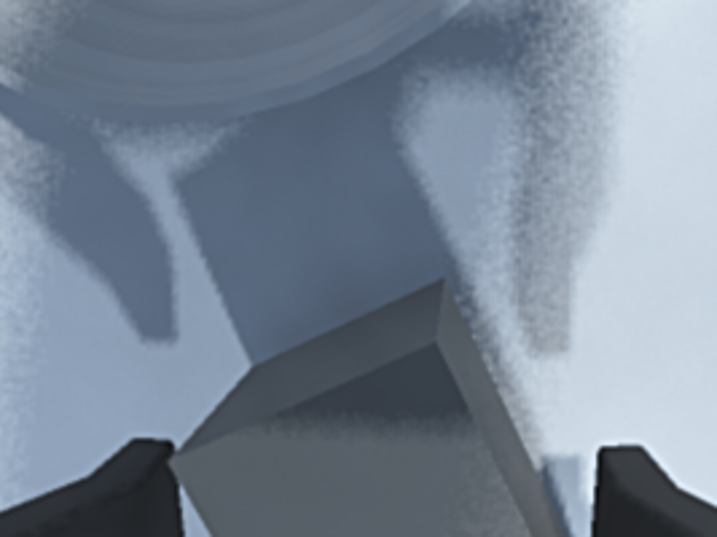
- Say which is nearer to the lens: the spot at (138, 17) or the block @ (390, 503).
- the block @ (390, 503)
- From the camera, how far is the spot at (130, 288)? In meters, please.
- 0.186 m
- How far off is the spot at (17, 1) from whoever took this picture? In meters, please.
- 0.159 m
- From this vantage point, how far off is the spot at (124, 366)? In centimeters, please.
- 18.9 cm
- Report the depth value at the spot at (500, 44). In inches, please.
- 6.7 in
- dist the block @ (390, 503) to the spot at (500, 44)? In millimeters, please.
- 95 mm
